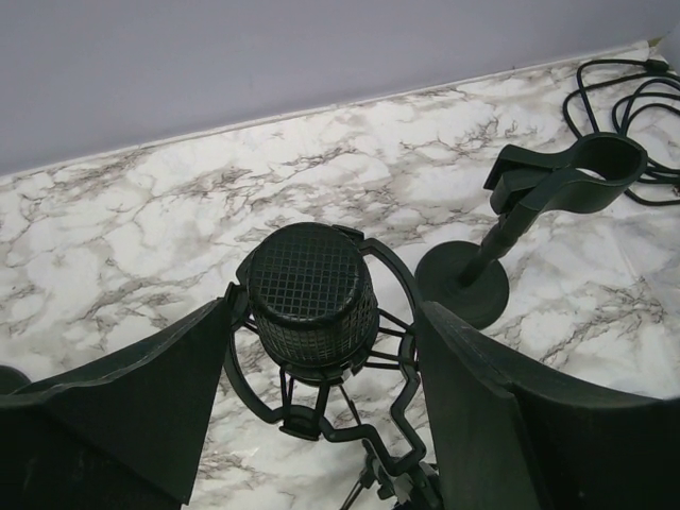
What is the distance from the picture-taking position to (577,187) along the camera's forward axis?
271 mm

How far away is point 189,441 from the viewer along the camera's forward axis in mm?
87

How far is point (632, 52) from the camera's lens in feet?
2.14

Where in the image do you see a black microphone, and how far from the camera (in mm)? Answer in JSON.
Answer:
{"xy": [316, 303], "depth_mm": 122}

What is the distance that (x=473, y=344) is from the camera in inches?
3.55

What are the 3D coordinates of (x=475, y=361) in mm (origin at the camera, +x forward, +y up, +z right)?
(87, -21, 28)

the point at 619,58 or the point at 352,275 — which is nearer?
the point at 352,275

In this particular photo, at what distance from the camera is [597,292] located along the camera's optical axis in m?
0.49

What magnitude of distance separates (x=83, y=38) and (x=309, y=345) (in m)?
0.45

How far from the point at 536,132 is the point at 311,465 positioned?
519mm

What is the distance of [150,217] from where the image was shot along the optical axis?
51.3 centimetres

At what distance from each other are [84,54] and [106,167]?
0.15 m

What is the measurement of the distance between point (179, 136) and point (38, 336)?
0.30 meters

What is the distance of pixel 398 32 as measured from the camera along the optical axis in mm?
518

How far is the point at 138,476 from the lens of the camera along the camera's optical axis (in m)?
0.07

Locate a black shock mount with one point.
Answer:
(395, 420)

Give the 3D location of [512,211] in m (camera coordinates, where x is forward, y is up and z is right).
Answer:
(0.274, 0.032, 0.112)

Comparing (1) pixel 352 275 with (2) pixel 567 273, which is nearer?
(1) pixel 352 275
